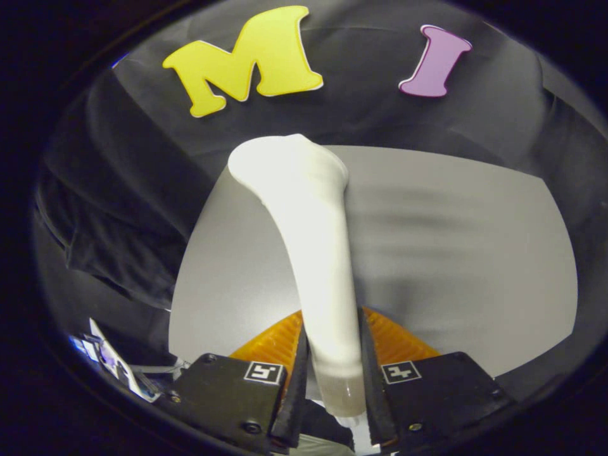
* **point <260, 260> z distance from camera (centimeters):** 17.7
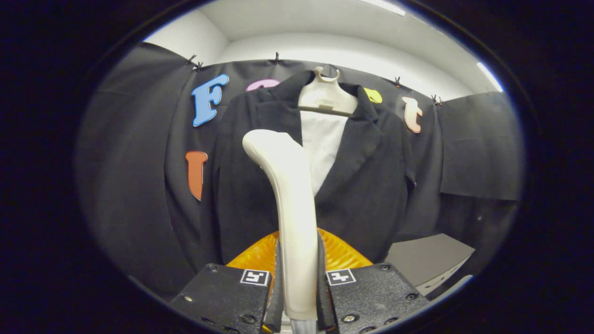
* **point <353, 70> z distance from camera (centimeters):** 70.1
